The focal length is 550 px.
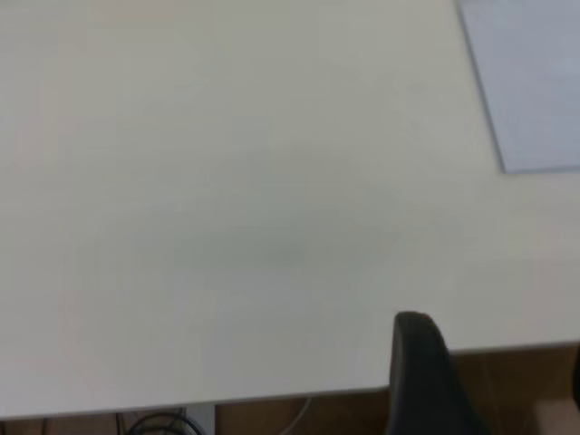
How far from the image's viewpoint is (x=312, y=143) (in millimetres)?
548

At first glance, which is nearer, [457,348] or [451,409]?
[451,409]

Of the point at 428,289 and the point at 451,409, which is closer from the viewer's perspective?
the point at 451,409

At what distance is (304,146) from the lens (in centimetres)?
54.6

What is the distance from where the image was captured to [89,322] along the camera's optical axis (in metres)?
0.47

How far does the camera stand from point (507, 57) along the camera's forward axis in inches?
22.83

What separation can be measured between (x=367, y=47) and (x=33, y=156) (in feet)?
1.17

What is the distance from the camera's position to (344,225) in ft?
1.67

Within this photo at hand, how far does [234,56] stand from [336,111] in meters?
0.13

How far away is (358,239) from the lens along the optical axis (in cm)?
50.4

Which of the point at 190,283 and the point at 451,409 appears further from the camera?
the point at 190,283

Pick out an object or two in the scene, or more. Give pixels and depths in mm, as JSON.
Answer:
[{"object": "bag", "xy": [534, 91], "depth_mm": 561}]

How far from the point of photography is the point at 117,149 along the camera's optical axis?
0.55 metres

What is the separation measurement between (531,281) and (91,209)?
15.76 inches

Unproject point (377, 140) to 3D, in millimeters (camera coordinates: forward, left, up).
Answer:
(548, -80, 82)

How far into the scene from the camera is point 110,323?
1.553ft

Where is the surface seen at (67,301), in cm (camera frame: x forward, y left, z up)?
(48.2, 19.7, -6.7)

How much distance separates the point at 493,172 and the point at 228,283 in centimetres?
27.1
